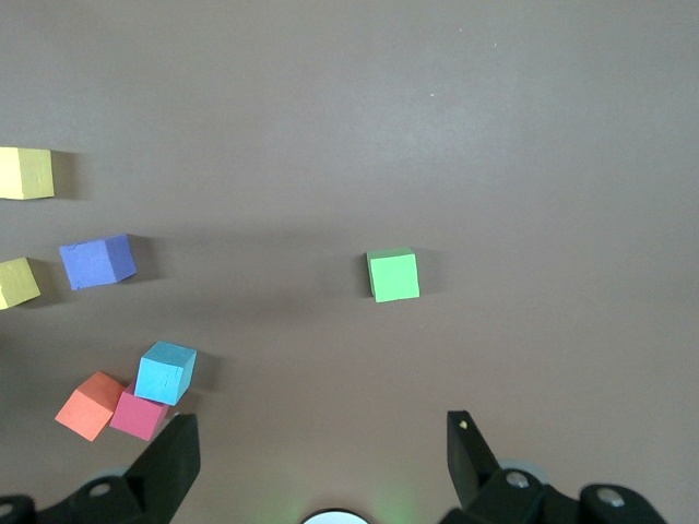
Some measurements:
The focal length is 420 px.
Turn this picture through a full turn: is the orange block @ <85, 414> then on the right or left of it? Answer: left
After rotating the photo 90 degrees clockwise, is the orange block @ <85, 414> lower or higher than the green cube @ <391, 266>? Answer: higher
From the camera's viewpoint, on which side of the green cube @ <391, 266> is the pink block @ <139, 415> located: right or left? Answer: left
Picture a shutter sliding up over the image from the bottom. Which gets covered first: the green cube @ <391, 266> or the orange block @ <85, 414>? Answer: the orange block
To slip past the pink block @ <139, 415> without contact, should the gripper travel along the left or right part of the frame? Answer: right
If I poke the purple-blue cube @ <101, 261> on its right side, will it slide toward the centre of the photo? Answer: no
